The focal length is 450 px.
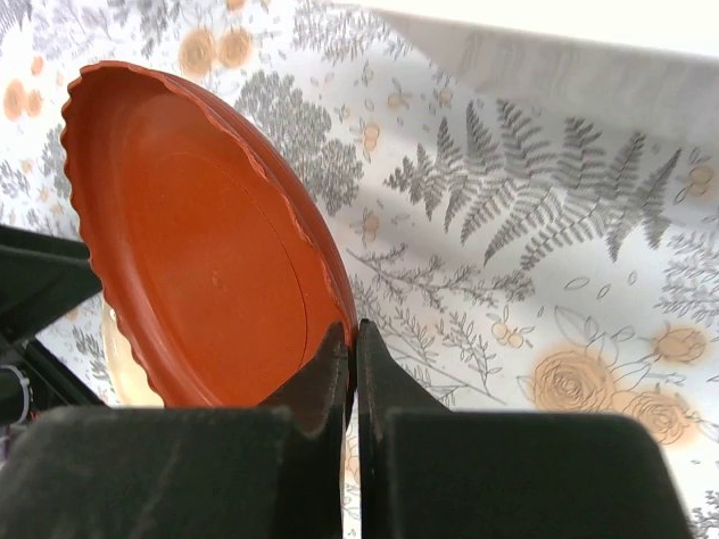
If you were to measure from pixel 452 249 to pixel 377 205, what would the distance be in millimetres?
58

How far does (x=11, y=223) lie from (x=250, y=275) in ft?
1.587

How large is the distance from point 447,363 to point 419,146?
0.136 meters

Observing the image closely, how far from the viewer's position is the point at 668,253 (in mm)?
222

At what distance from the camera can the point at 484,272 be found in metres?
0.264

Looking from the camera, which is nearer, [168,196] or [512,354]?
[168,196]

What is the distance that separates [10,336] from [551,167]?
1.114 feet

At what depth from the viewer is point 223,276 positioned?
18.4 centimetres

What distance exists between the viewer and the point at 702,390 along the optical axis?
21.7 centimetres

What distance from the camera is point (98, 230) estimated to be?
220 millimetres

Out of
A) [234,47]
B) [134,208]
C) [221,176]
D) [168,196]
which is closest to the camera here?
[221,176]

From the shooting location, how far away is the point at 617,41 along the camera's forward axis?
0.282ft

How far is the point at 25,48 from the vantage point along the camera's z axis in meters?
0.477

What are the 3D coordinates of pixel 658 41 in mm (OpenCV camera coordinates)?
(55, -42, 83)

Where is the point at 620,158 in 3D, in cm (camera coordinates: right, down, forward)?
(13.5, -5.8, 23.1)

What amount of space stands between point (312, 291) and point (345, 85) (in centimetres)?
20.2

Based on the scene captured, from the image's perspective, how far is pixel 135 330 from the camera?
234 mm

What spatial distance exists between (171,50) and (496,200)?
303 millimetres

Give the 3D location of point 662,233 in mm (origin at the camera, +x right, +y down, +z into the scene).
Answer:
(153, -18, 223)

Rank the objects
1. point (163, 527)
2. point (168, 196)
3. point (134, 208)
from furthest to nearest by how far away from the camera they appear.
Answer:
1. point (134, 208)
2. point (168, 196)
3. point (163, 527)

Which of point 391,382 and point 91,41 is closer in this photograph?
point 391,382

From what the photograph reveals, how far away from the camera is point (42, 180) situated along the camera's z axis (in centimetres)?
47.0

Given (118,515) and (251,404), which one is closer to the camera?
(118,515)
